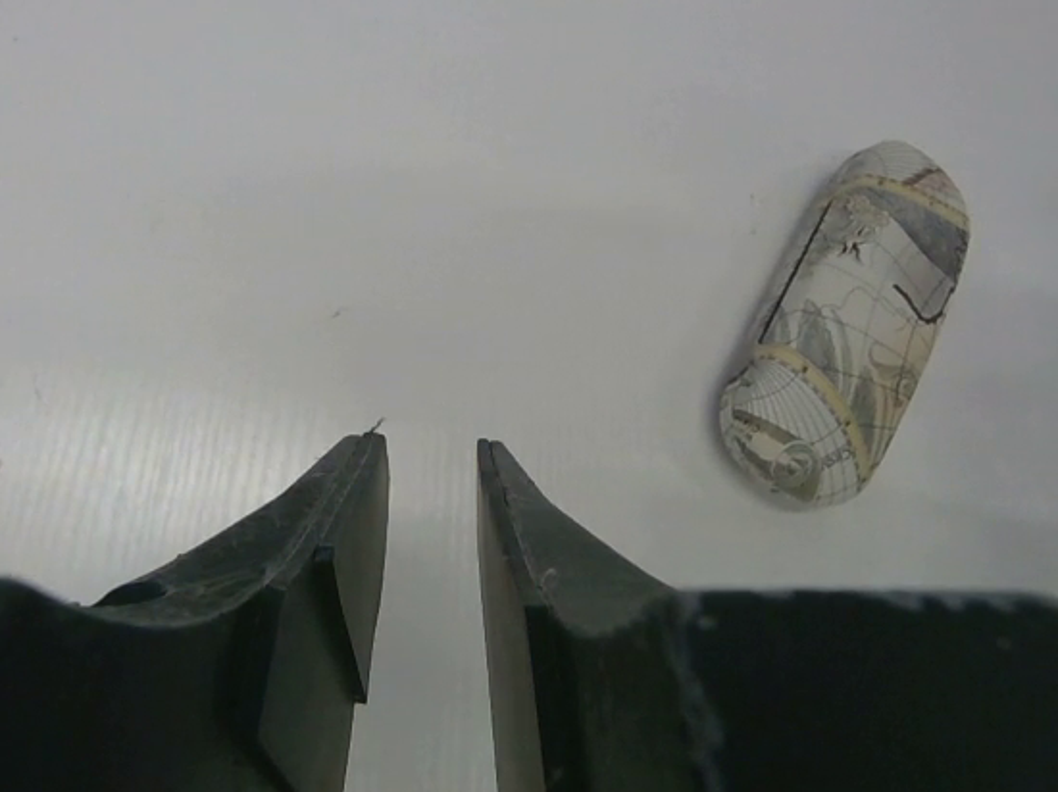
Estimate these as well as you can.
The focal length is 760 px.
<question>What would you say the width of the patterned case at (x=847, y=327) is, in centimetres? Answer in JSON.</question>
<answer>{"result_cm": 6.2}</answer>
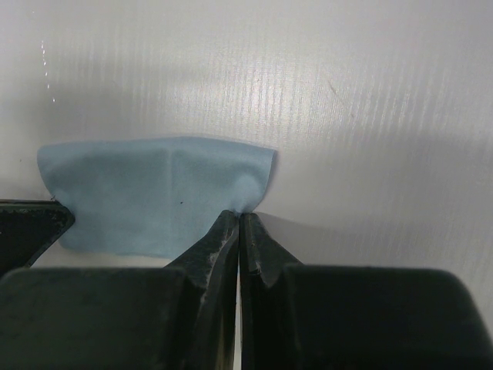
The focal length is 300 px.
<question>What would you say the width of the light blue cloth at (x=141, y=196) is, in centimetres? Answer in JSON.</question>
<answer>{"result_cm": 6.5}</answer>
